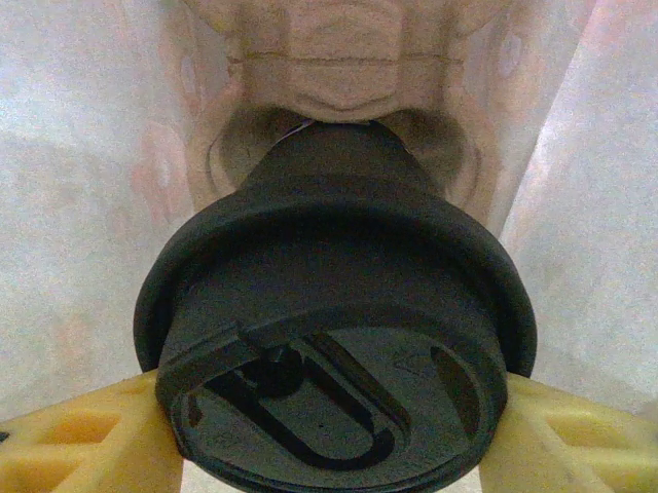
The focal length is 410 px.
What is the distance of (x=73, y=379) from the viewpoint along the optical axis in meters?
0.265

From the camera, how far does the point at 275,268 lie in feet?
0.230

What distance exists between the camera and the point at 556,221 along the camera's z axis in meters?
0.192

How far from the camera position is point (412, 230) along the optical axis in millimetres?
74

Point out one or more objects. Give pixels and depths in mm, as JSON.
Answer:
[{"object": "lidded takeout coffee", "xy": [339, 307], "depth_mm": 62}]

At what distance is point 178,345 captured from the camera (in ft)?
0.232

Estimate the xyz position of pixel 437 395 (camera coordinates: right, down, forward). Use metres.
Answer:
(0.020, 0.027, 0.074)

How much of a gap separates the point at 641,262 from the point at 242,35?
213mm

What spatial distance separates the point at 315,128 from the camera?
0.404 ft

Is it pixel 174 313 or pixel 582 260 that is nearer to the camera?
pixel 174 313

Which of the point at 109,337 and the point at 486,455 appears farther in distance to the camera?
the point at 109,337

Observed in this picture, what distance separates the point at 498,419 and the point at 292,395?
0.136 feet

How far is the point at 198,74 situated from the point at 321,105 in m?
0.066

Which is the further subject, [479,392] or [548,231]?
[548,231]

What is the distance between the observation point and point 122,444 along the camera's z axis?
0.065 m

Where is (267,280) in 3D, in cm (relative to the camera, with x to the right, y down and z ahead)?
(-1.0, 0.6, 6.9)

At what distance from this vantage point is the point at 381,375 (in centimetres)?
7.1

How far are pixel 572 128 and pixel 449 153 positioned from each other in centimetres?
6.9
